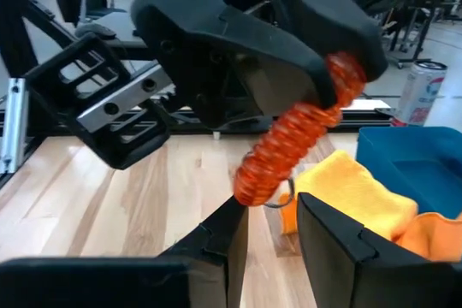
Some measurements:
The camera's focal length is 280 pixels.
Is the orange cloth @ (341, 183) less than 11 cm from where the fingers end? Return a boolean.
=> false
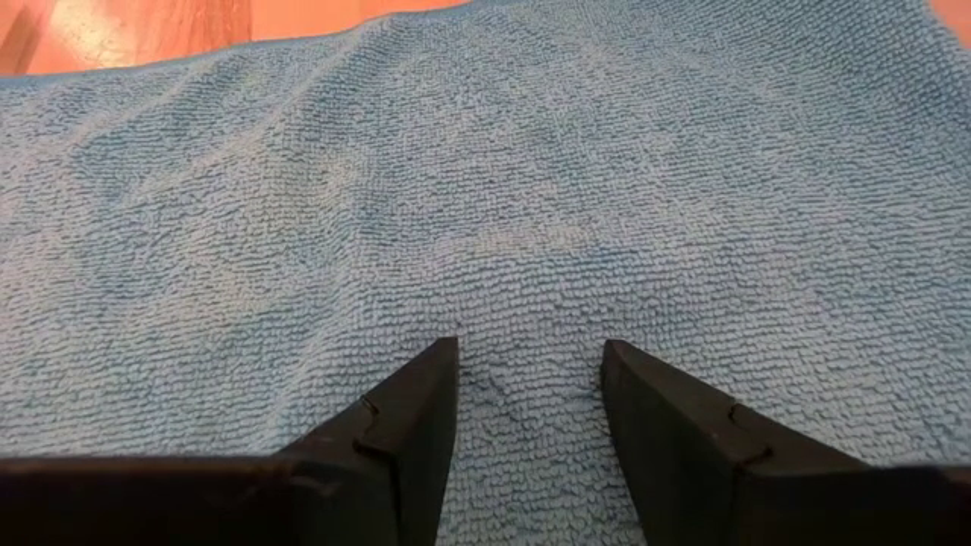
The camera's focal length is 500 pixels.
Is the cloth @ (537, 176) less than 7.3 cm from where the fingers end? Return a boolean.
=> true
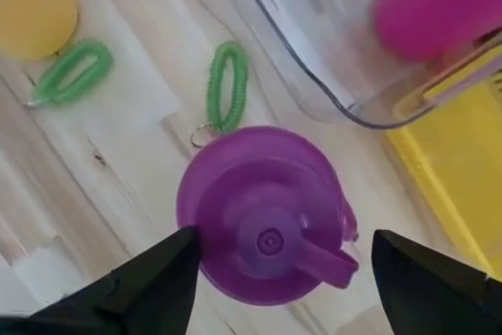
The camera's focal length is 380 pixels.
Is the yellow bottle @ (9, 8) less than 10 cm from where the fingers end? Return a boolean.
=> false
